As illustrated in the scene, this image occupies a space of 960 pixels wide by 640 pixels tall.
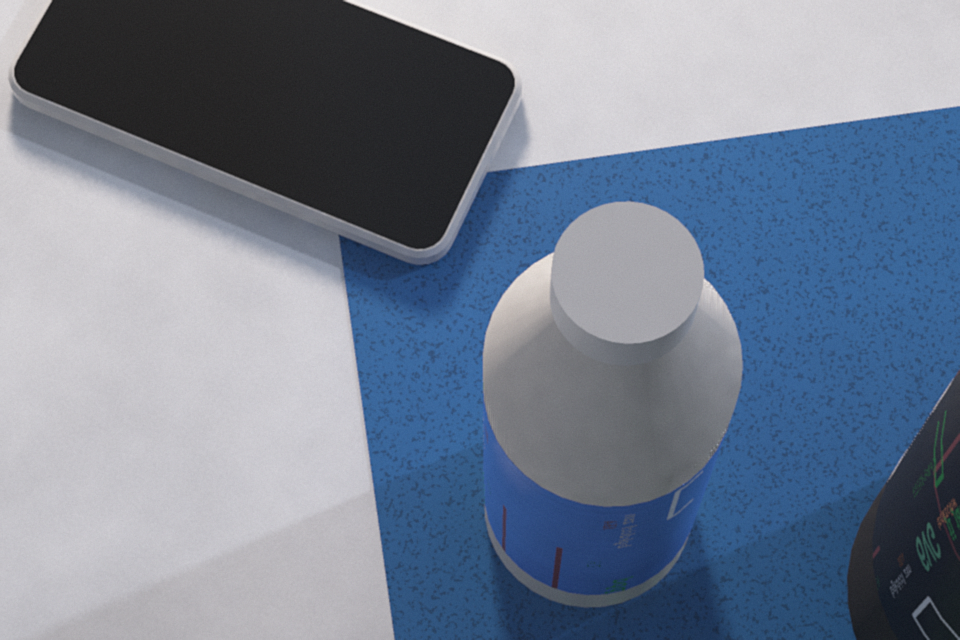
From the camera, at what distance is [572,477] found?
442mm

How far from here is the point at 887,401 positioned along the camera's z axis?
574 millimetres

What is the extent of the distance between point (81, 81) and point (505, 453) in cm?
21.0

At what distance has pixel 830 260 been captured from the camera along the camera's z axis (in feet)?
1.933

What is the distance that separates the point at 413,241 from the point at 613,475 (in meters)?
0.161

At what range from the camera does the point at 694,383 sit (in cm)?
42.9

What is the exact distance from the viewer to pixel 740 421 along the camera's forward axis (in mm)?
572

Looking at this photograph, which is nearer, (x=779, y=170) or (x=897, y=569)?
(x=897, y=569)

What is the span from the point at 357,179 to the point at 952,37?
0.603 ft

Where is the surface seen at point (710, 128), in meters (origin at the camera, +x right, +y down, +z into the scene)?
(0.068, -0.056, 0.605)

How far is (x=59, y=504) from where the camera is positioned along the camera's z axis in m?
0.565

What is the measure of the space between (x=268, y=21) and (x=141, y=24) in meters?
0.038

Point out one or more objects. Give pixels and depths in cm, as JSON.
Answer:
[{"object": "phone", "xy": [284, 106], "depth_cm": 59.8}]

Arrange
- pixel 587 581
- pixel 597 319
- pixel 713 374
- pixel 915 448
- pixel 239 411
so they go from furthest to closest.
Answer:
pixel 239 411, pixel 587 581, pixel 915 448, pixel 713 374, pixel 597 319

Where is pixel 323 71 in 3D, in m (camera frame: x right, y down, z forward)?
(-0.046, -0.073, 0.602)

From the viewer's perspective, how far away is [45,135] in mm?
605

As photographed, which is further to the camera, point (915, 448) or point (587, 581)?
point (587, 581)

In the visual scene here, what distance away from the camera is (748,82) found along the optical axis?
61.0cm
